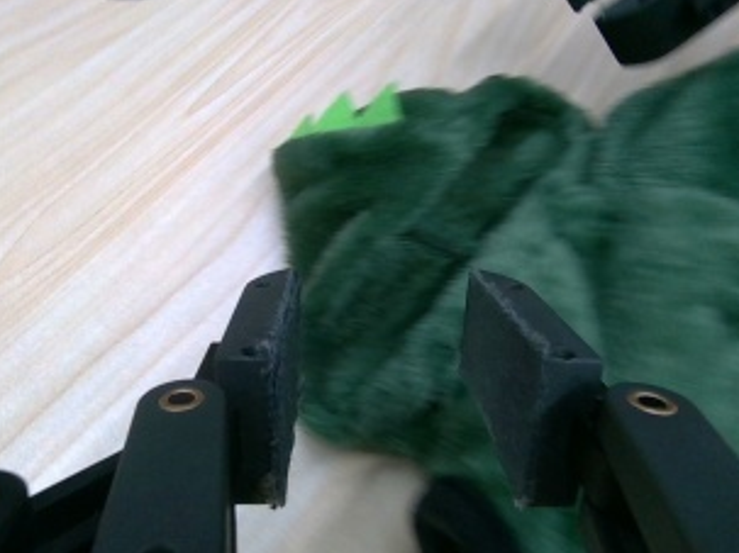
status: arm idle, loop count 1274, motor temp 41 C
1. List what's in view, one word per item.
Gripper, fabric, spikes, table
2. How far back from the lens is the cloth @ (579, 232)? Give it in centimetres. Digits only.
15.1
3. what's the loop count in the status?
1274 loops
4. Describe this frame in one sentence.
A black two-jaw gripper is over a dark green plush fabric item with bright green spikes at one edge, on a light wood-grain surface.
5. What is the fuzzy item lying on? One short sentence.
It's lying on a pale wood-grain surface.
